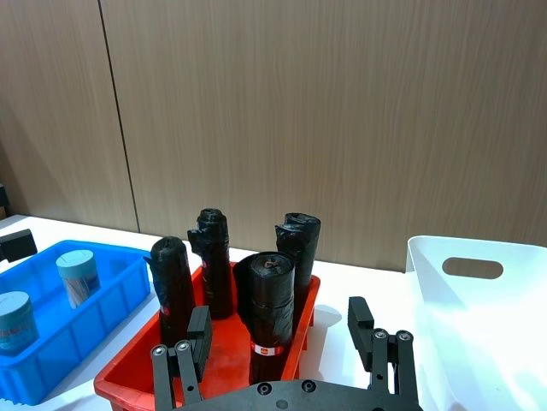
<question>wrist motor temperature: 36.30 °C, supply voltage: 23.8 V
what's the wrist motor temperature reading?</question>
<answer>the wrist motor is at 36.30 °c.</answer>
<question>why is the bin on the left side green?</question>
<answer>it's actually blue, not green.</answer>
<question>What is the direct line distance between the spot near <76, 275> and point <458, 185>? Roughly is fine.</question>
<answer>582 mm</answer>
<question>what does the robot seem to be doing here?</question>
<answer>sorting items into bins</answer>
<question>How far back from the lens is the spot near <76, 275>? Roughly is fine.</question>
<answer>475 mm</answer>
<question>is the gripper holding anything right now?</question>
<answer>nothing that i can see</answer>
